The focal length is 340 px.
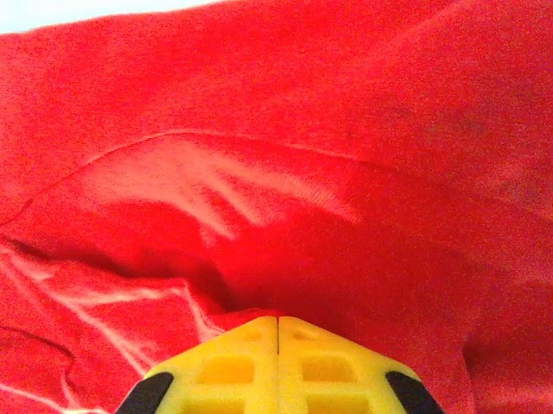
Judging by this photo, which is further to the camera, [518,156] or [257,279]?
[257,279]

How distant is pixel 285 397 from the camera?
0.06 m

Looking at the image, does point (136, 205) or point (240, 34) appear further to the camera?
point (136, 205)

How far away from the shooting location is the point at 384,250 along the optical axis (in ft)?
0.30

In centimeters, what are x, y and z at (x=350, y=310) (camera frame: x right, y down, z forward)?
(2.3, 3.0, 9.9)

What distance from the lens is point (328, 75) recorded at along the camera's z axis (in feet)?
0.29

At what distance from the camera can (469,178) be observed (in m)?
0.08

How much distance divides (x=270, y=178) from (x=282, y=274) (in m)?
0.03

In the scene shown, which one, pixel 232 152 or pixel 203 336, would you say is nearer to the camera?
pixel 232 152

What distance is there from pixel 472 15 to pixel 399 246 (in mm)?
56

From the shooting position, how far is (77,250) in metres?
0.14

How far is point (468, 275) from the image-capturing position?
0.293ft

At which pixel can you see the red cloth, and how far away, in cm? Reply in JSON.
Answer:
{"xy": [346, 172], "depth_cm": 8.7}

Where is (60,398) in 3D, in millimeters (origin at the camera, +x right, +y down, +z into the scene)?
(-114, 103, 181)

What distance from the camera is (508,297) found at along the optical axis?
0.295 ft

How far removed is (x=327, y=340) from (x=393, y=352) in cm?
3.3

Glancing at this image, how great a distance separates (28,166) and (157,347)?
0.288ft

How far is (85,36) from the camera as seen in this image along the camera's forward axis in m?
0.11
